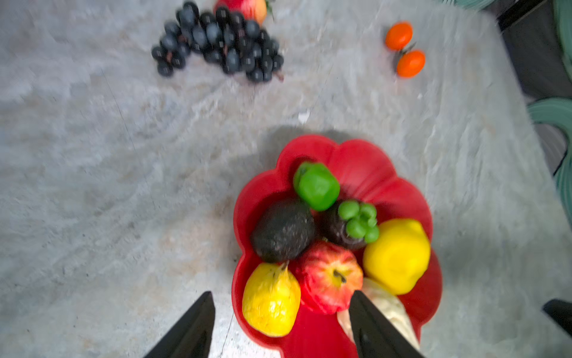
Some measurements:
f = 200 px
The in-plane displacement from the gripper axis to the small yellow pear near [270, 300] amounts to 0.8 centimeters to the left and 6.3 centimeters down.
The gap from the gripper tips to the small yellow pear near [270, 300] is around 7.7 centimeters.
